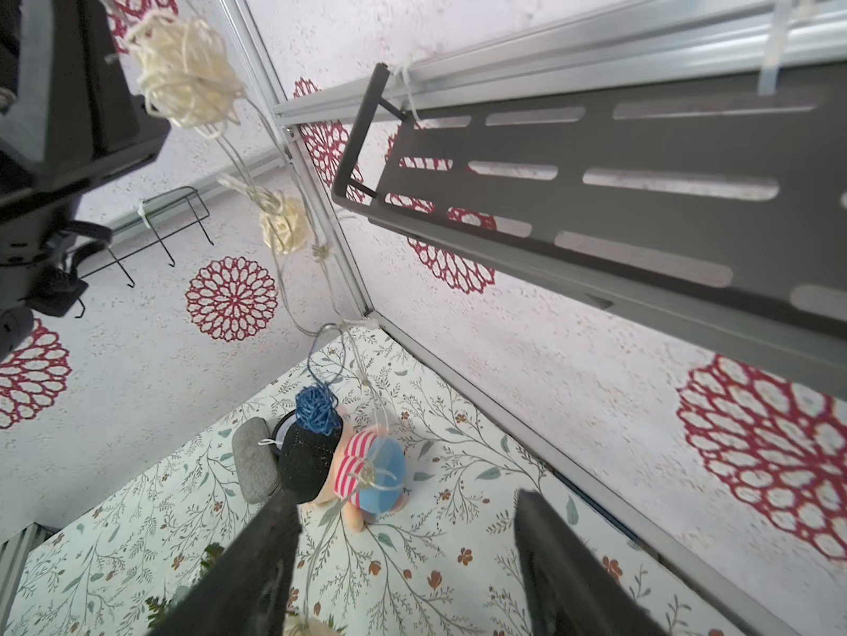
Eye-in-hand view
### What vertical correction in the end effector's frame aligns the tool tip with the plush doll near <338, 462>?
down by 28.4 centimeters

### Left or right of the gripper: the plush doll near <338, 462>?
left

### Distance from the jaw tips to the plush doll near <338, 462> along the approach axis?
27.0 centimeters

